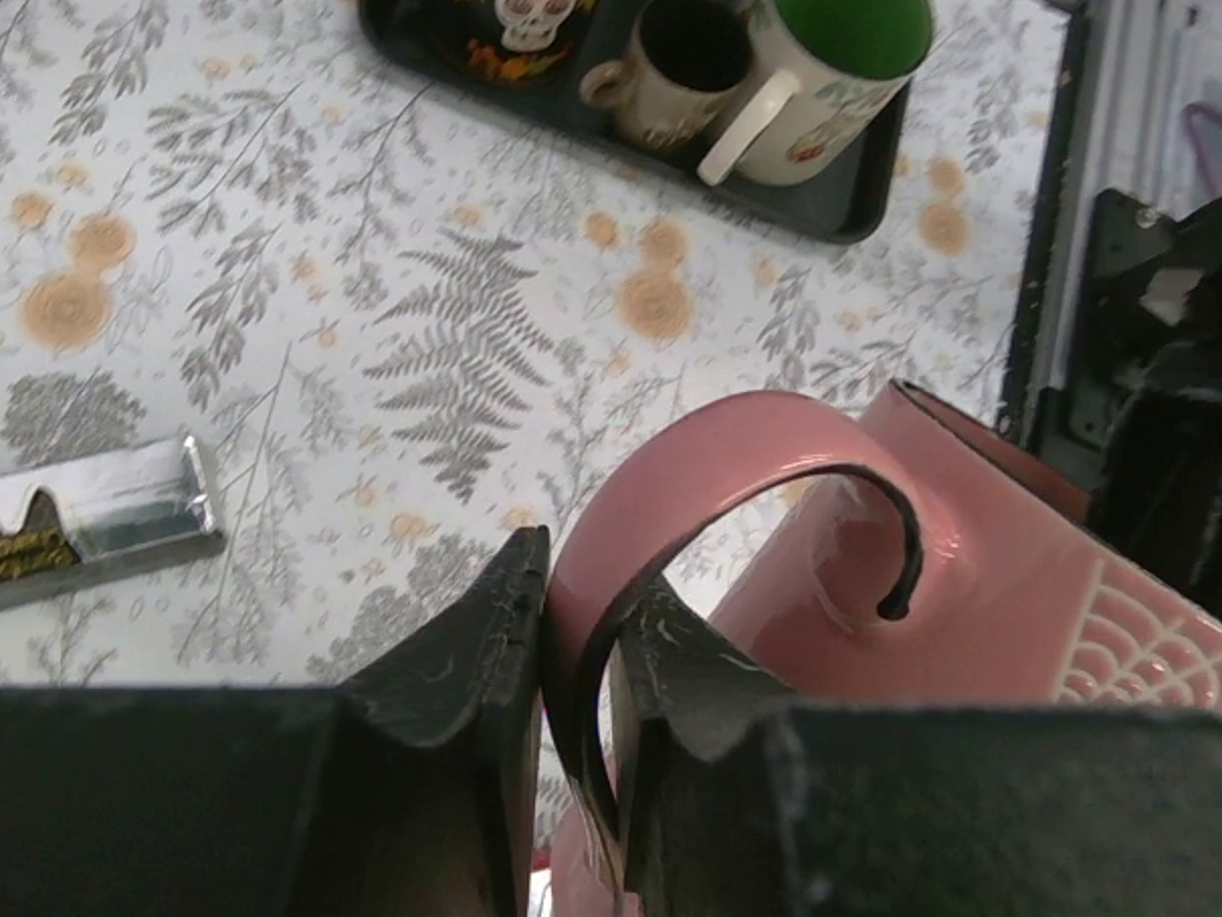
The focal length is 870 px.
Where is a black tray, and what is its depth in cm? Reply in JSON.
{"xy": [831, 209], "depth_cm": 56.6}
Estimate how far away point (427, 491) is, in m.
0.459
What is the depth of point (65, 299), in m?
0.438
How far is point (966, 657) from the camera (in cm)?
11.4
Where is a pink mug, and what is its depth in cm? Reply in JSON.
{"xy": [932, 592], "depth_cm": 11.8}
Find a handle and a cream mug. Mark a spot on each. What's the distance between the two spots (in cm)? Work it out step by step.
Handle: at (782, 87), depth ~ 46.1 cm
Cream mug: at (837, 9), depth ~ 51.2 cm
Difference in the image plane ~ 8.1 cm
Depth difference = 51.2 - 46.1 = 5.1 cm
Total distance = sqrt(difference in the image plane**2 + depth difference**2) = sqrt(8.1**2 + 5.1**2) = 9.6 cm
